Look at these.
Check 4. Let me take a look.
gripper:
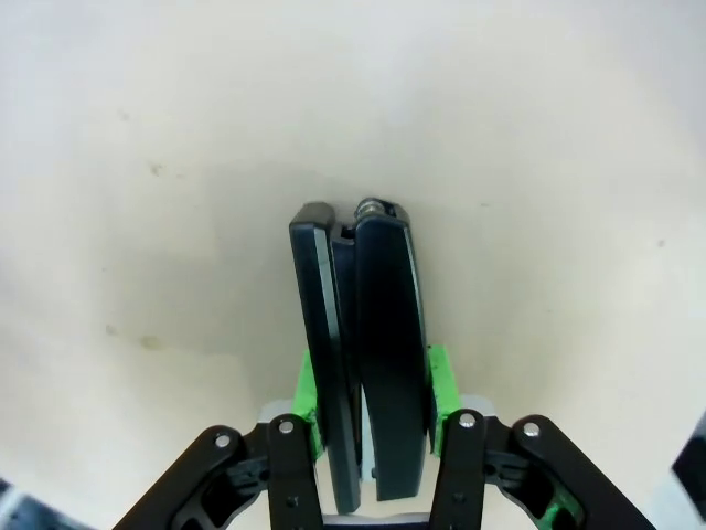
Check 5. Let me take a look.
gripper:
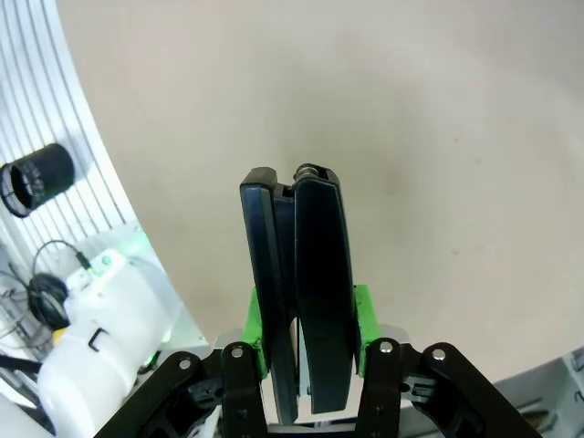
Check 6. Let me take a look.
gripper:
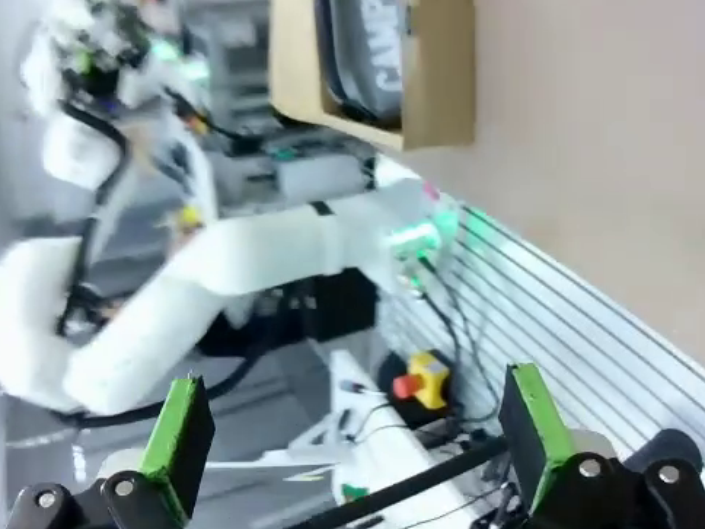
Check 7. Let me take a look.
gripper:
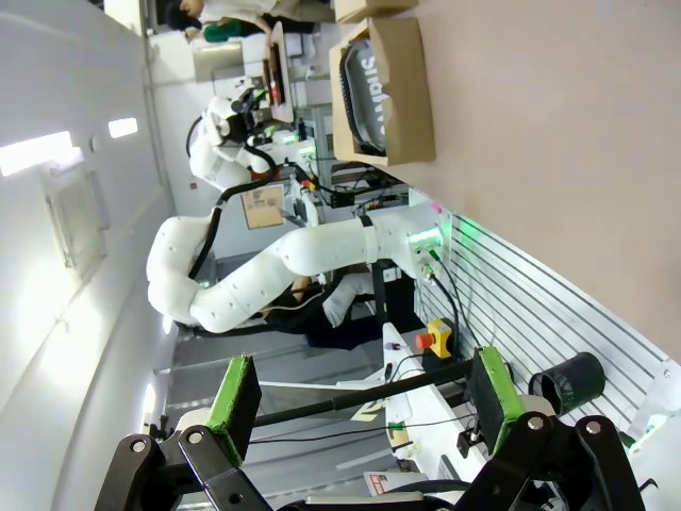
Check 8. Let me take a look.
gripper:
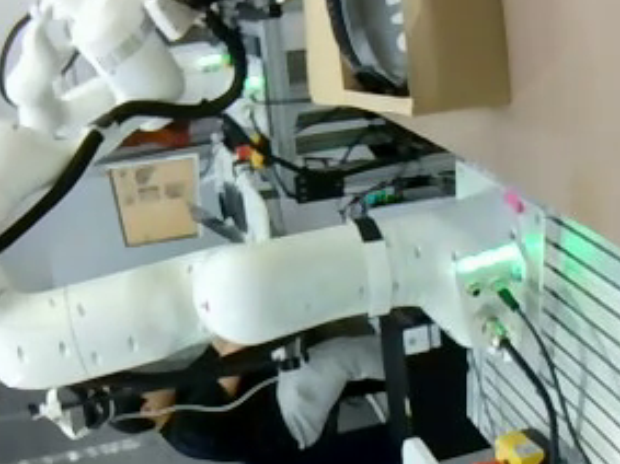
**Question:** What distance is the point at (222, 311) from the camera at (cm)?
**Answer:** 86.1 centimetres

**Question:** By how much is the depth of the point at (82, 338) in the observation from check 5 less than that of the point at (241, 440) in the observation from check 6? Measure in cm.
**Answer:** 297.0 centimetres

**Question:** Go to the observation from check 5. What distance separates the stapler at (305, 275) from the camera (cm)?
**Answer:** 11.7 centimetres

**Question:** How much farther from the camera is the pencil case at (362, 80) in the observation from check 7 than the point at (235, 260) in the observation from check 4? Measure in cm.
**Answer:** 49.4 centimetres

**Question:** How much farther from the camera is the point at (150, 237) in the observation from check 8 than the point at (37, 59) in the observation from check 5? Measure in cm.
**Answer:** 298.6 centimetres

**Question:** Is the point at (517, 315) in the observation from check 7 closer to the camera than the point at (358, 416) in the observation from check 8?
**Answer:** Yes

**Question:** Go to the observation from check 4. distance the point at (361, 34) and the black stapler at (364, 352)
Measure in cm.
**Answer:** 10.6 centimetres

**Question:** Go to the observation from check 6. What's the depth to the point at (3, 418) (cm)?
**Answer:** 316.8 centimetres

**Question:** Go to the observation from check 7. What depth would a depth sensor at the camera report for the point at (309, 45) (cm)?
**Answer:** 464.3 centimetres

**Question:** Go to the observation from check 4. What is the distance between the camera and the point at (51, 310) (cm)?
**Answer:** 16.8 centimetres

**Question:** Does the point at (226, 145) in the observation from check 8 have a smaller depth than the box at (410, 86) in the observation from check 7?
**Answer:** No

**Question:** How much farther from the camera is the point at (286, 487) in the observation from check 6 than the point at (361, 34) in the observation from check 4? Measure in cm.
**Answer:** 291.9 centimetres

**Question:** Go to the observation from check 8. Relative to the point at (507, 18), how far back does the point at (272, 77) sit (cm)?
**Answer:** 173.2 centimetres

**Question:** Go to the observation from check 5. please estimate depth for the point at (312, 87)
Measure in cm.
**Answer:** 22.3 centimetres

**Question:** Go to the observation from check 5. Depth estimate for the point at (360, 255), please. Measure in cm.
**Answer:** 27.8 centimetres

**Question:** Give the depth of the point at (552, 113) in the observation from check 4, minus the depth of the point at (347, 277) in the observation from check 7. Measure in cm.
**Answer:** -273.7 centimetres

